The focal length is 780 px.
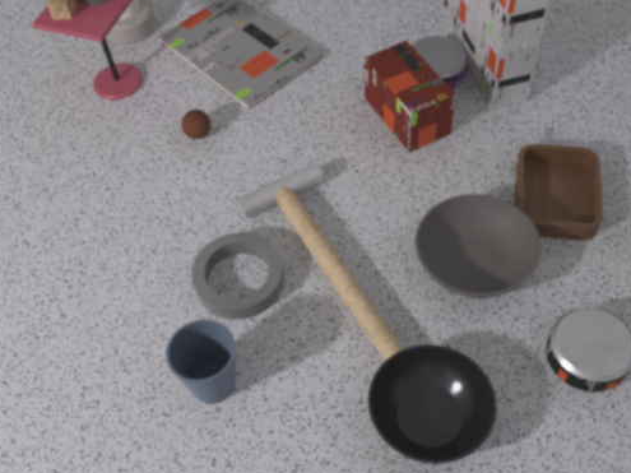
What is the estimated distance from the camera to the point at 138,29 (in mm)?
1155

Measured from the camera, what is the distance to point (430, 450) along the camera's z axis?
30.45 inches

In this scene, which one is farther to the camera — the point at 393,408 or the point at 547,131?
the point at 547,131

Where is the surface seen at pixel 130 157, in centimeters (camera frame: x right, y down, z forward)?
(-24.8, -10.6, 103.8)

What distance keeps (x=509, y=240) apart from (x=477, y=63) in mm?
273

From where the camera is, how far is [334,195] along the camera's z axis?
97.9 cm

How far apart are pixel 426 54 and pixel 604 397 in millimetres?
512

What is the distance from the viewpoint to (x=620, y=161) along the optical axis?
98.3 centimetres

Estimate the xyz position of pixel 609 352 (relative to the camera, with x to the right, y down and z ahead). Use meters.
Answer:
(0.299, 0.118, 0.795)

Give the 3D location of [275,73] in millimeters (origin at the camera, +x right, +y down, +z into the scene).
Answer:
(-56, -231, 1100)

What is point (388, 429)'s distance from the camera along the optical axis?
78.1cm

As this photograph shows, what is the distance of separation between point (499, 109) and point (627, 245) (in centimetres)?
25.5

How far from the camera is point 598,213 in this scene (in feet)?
2.98

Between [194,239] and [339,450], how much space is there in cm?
32.2

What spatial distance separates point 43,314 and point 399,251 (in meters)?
0.42

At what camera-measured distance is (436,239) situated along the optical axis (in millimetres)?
917

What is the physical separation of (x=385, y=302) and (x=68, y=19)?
53.9 centimetres

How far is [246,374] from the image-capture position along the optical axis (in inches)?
33.18

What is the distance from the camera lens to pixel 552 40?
1.12 metres
